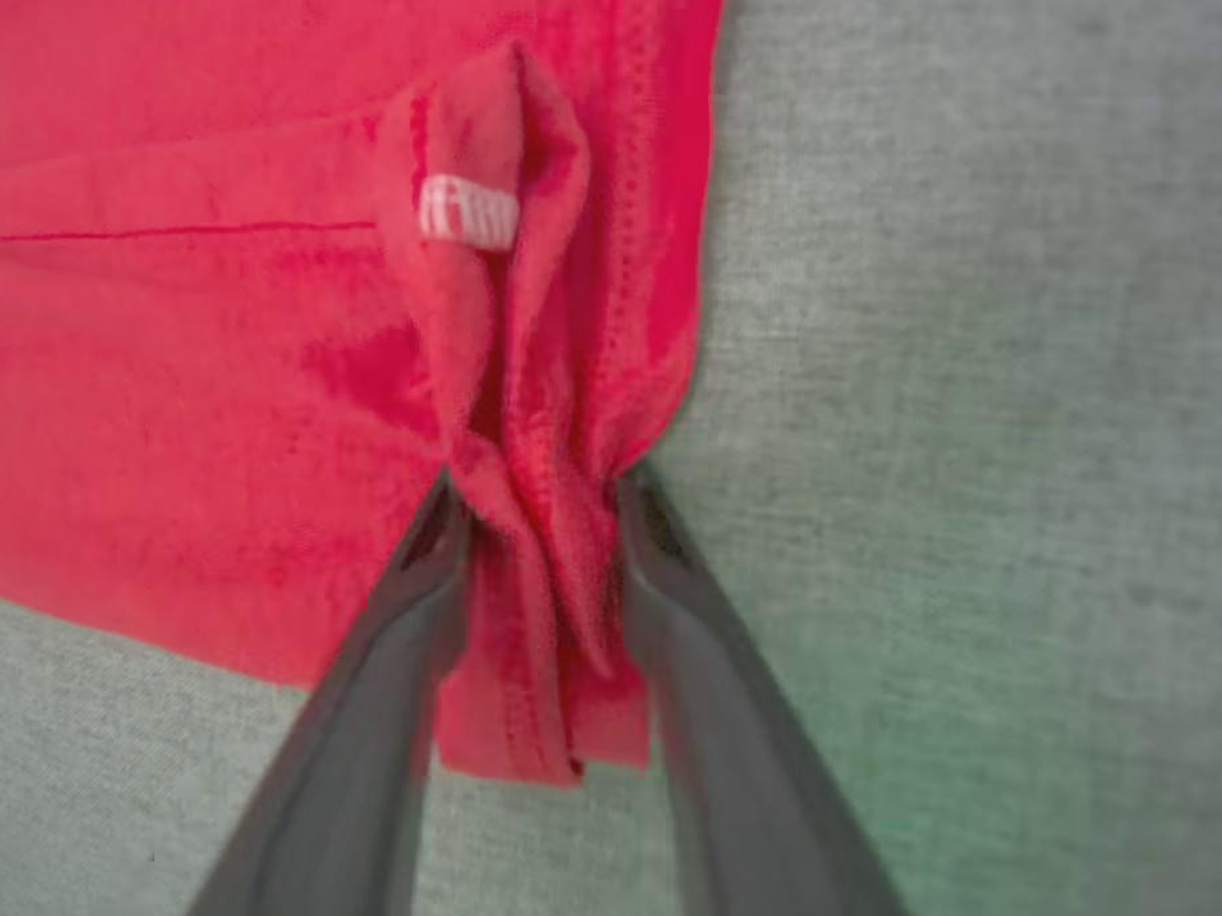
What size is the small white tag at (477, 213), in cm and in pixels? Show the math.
Actual span ≈ 1.3 cm
Opposite edges: (420, 202), (516, 221)
Apparent span = √((516 − 420)² + (221 − 202)²) = 98 px
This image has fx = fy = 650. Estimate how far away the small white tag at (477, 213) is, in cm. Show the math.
Distance = focal length × actual span ÷ apparent span = 650 × 1.3 ÷ 98 = 8.6 cm
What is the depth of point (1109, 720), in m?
0.078
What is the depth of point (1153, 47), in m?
0.074
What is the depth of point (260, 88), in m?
0.104
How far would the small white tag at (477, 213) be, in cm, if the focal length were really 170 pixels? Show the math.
Distance = focal length × actual span ÷ apparent span = 170 × 1.3 ÷ 98 = 2.3 cm
